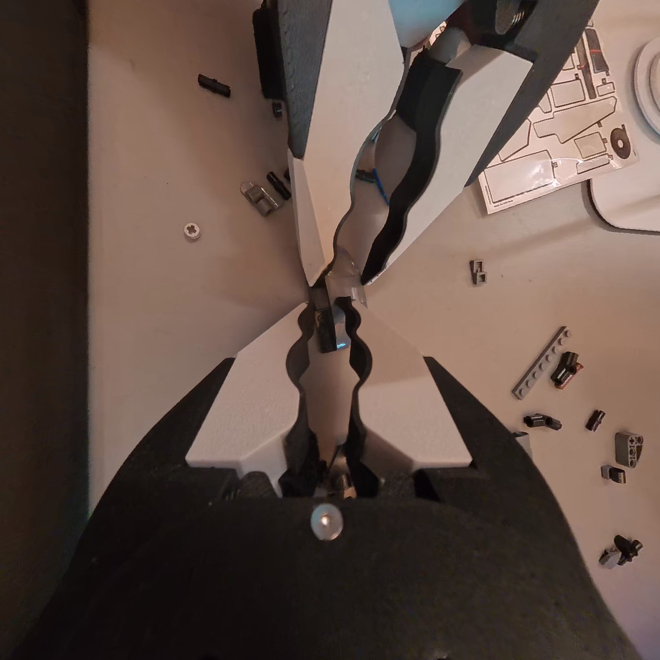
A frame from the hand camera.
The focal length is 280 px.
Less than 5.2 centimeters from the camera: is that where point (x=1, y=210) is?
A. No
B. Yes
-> A
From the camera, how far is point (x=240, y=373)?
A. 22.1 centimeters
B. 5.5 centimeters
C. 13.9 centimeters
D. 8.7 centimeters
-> D
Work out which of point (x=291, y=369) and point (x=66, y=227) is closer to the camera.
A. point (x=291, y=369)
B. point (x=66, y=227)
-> A
